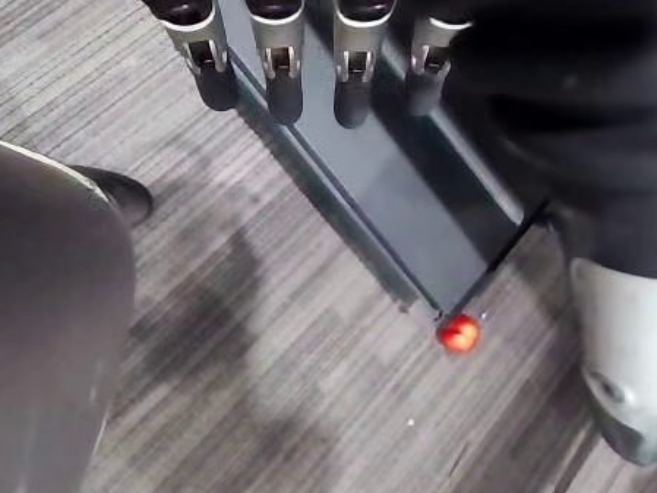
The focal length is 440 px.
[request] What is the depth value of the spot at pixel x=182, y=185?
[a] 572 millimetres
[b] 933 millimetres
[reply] [a] 572 millimetres
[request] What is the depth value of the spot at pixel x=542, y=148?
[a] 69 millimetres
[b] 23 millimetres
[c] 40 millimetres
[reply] [a] 69 millimetres
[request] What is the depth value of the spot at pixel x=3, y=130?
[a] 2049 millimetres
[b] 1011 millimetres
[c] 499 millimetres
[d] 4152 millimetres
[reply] [c] 499 millimetres
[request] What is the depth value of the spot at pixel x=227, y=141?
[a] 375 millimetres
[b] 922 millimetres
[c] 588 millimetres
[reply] [c] 588 millimetres
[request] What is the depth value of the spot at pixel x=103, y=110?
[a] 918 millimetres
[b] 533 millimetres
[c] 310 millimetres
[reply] [b] 533 millimetres
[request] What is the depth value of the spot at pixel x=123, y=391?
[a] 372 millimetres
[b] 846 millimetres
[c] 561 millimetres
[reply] [c] 561 millimetres
